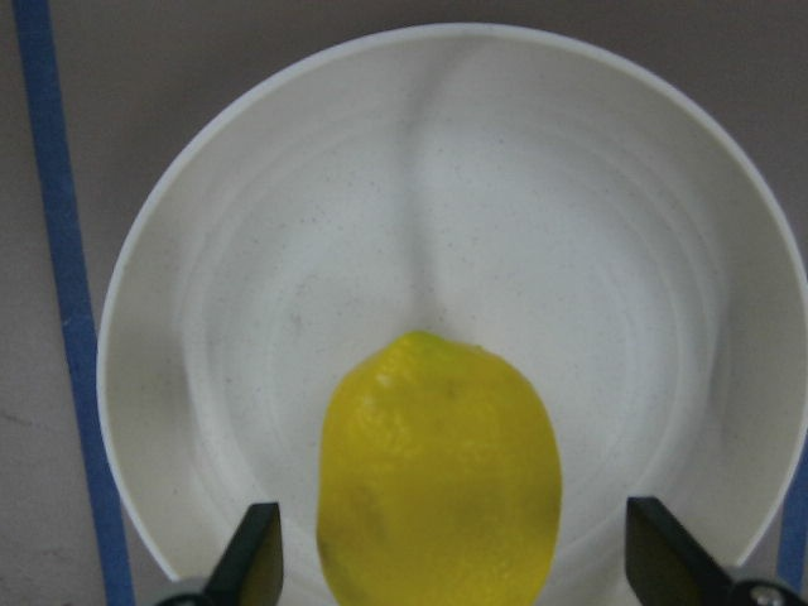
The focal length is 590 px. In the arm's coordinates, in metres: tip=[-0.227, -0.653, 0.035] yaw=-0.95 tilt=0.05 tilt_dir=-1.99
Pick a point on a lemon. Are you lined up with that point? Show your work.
Lemon: pixel (438, 511)
Going straight down, the gripper lands at: (450, 515)
Gap right in the image ≈ -0.004 m
Gap up in the image ≈ 0.013 m
Image right, in the arm's axes = (cos(yaw), sin(yaw)) = (cos(-0.95), sin(-0.95)) = (0.582, -0.813)
Image up, in the arm's axes = (-sin(yaw), cos(yaw)) = (0.813, 0.582)
Move = gap right · image right + gap up · image up = -0.004 · (0.582, -0.813) + 0.013 · (0.813, 0.582) = (0.008, 0.011) m
Target = tip + move = (-0.227, -0.653) + (0.008, 0.011) = (-0.219, -0.642) m
Distance to move = √(0.008² + 0.011²) = 0.014 m
Lined up (within 0.02 m)? 0.014 < 0.02, so yes
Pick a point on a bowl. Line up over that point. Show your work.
Bowl: pixel (500, 188)
Going straight down, the gripper lands at: (450, 515)
Gap right in the image ≈ 0.019 m
Gap up in the image ≈ 0.088 m
Image right, in the arm's axes = (cos(yaw), sin(yaw)) = (cos(-0.95), sin(-0.95)) = (0.582, -0.813)
Image up, in the arm's axes = (-sin(yaw), cos(yaw)) = (0.813, 0.582)
Move = gap right · image right + gap up · image up = 0.019 · (0.582, -0.813) + 0.088 · (0.813, 0.582) = (0.083, 0.036) m
Target = tip + move = (-0.227, -0.653) + (0.083, 0.036) = (-0.144, -0.617) m
Distance to move = √(0.083² + 0.036²) = 0.090 m
Already lined up (within 0.02 m)? 0.090 ≥ 0.02, so no
